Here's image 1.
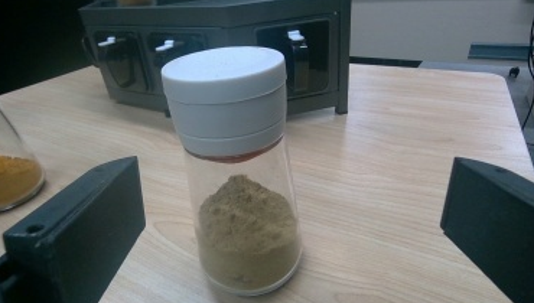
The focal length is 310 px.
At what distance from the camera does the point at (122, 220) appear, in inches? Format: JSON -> {"answer_in": 3.1}
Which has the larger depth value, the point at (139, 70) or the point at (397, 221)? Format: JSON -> {"answer": "point at (139, 70)"}
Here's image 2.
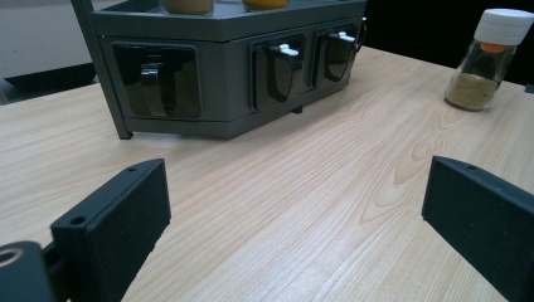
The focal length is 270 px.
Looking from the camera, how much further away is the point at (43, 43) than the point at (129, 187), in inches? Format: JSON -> {"answer_in": 49.4}
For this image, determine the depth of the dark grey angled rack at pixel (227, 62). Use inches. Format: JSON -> {"answer_in": 12.6}
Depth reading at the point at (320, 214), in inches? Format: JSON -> {"answer_in": 11.0}
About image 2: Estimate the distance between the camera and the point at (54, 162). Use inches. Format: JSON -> {"answer_in": 13.2}
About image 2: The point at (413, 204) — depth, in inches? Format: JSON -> {"answer_in": 11.6}
